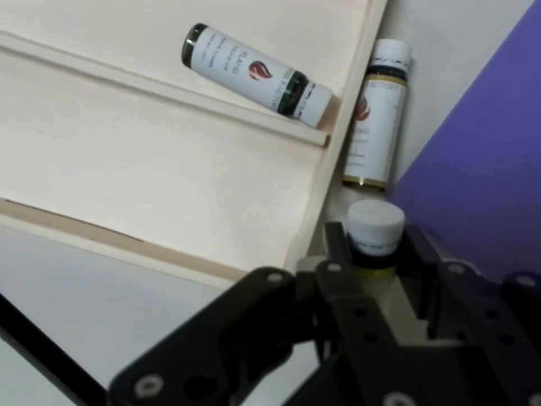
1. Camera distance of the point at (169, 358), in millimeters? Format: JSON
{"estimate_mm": 89}
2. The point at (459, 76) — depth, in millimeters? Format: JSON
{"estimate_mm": 226}
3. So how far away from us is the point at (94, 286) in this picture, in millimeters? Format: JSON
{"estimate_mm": 248}
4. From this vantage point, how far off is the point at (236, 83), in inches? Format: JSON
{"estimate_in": 8.4}
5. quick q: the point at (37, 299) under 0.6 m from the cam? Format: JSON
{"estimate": true}
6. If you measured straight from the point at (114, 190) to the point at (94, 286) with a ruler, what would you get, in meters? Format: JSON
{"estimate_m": 0.058}
